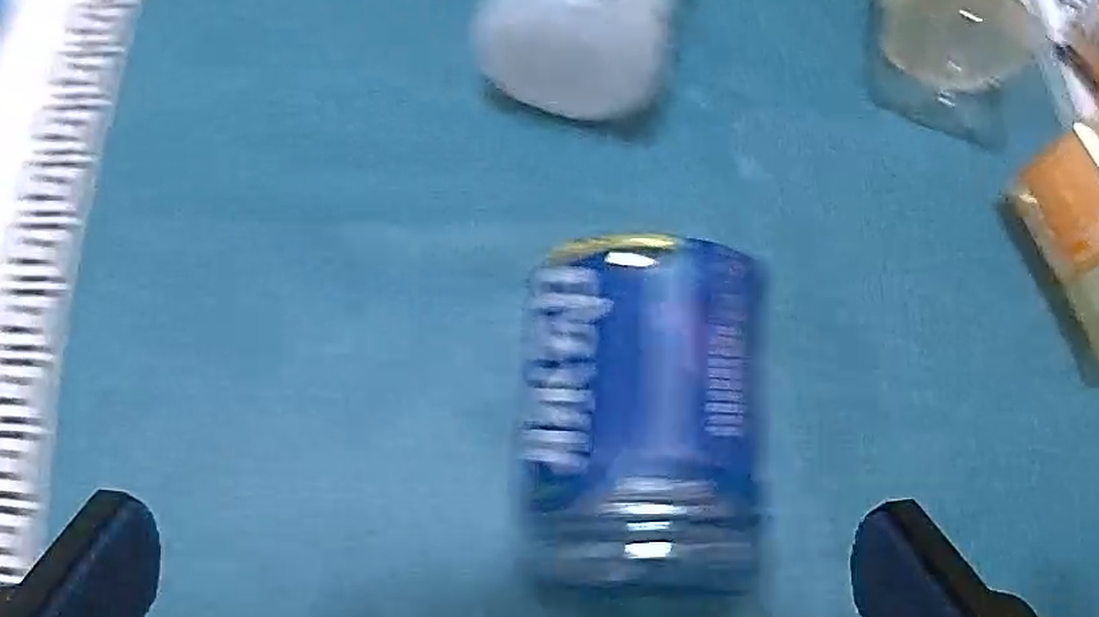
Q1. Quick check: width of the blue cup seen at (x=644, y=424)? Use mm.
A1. about 59 mm

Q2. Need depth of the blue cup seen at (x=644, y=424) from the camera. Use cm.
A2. about 18.6 cm

